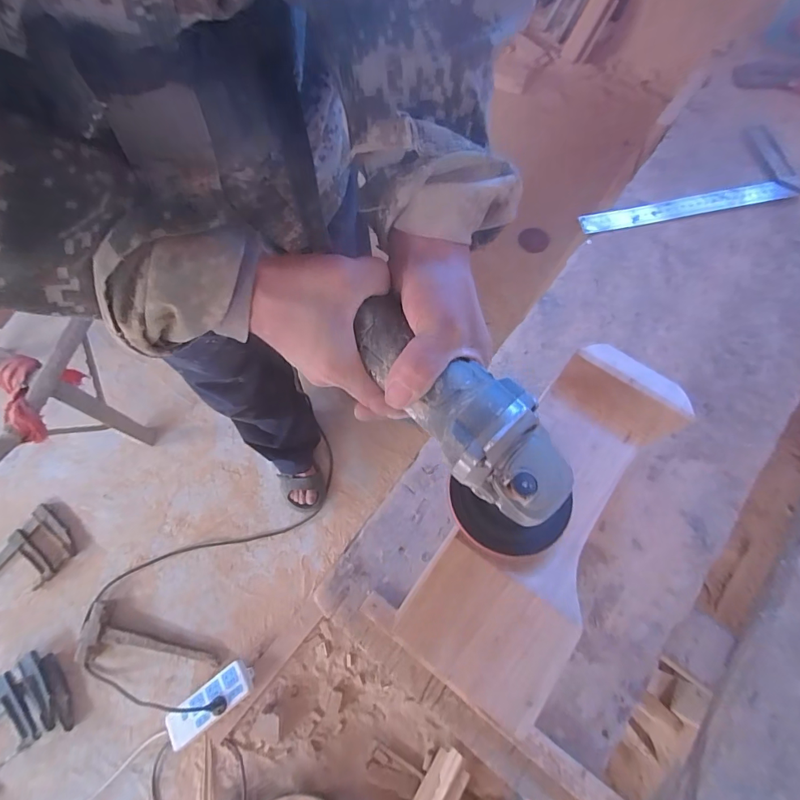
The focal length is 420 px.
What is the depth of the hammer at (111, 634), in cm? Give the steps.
Opposite edges: (75, 653), (219, 653)
Physical size across the view ≈ 34.6 cm
Apparent size = 219 - 75 = 144 px
Depth = focal length × physical size / apparent size = 420 × 34.6 / 144 = 100.9 cm
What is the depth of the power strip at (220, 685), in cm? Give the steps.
Opposite edges: (168, 737), (250, 670)
Physical size across the view ≈ 23.6 cm
Apparent size = √((250 - 168)² + (737 - 670)²) = 106 px
Depth = focal length × physical size / apparent size = 420 × 23.6 / 106 = 93.5 cm
